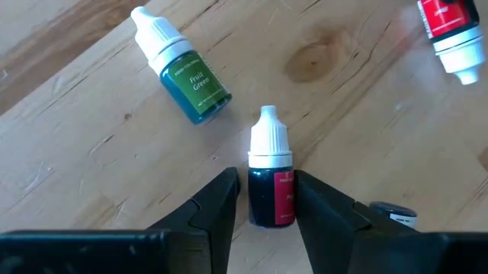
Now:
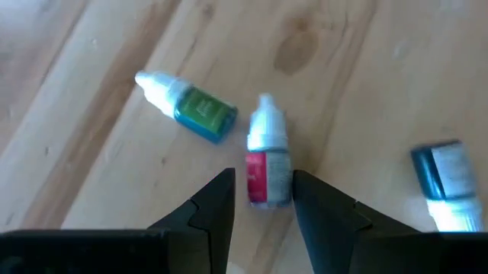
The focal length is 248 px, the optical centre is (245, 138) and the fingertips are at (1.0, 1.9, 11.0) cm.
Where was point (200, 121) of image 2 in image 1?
[189, 94]
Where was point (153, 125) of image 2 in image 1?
[130, 72]
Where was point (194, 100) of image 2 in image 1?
[192, 68]
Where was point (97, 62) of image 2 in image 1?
out of view
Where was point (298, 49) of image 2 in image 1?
[313, 62]
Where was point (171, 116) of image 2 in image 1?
[156, 72]
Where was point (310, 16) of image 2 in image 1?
[339, 34]
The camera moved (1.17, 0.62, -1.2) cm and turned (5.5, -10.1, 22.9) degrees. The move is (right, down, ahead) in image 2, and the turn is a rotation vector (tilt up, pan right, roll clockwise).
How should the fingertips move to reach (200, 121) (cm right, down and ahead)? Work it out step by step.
In image 1: (189, 94)
Lens distortion: small
Corrected for the turn = (189, 94) rotated by (-5.5, 10.1, -22.9) degrees = (225, 134)
Parallax in x = 225 - 200 = 25 px
Pixels from centre = 225 - 245 = -20 px
Depth = (focal length * move right - pixels from centre * move ahead) / parallax = (248 * 1.17 - (-20) * (-1.2)) / 25 = (290.16 - 24) / 25 = 266.16 / 25 = 10.6 cm
Right of the camera = (x - centre x) * depth / focal length = (200 - 245) * 10.6 / 248 = -1.9 cm
Down from the camera = (y - centre y) * depth / focal length = (121 - 138) * 10.6 / 248 = -0.7 cm
Offset = (right, down, depth) - fingertips = (-1.9, -0.7, 10.6) - (1.0, 1.9, 11.0) = (-2.9, -2.6, -0.4) cm
If I closed now, would that point be between the fingertips? no
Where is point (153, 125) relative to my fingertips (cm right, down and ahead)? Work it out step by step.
In image 1: (130, 72)
Lens distortion: small
Corrected for the turn = (130, 72) rotated by (-5.5, 10.1, -22.9) degrees = (169, 137)
Parallax in x = 169 - 153 = 16 px
Pixels from centre = 169 - 245 = -76 px
Depth = (focal length * move right - pixels from centre * move ahead) / parallax = (248 * 1.17 - (-76) * (-1.2)) / 16 = (290.16 - 91.2) / 16 = 198.96 / 16 = 12.4 cm
Right of the camera = (x - centre x) * depth / focal length = (153 - 245) * 12.4 / 248 = -4.6 cm
Down from the camera = (y - centre y) * depth / focal length = (125 - 138) * 12.4 / 248 = -0.7 cm
Offset = (right, down, depth) - fingertips = (-4.6, -0.7, 12.4) - (1.0, 1.9, 11.0) = (-5.6, -2.6, 1.4) cm
If I closed now, would that point be between the fingertips? no
